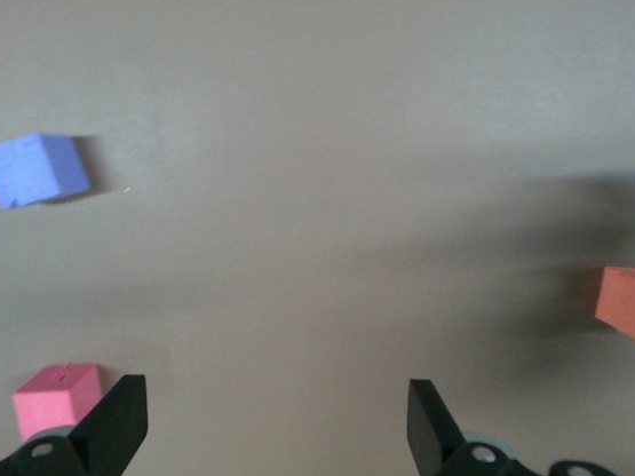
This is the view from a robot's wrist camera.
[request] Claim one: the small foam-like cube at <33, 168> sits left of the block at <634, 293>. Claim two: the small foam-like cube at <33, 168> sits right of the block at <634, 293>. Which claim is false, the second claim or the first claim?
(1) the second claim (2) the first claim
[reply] 1
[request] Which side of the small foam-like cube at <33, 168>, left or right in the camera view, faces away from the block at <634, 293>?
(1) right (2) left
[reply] 2
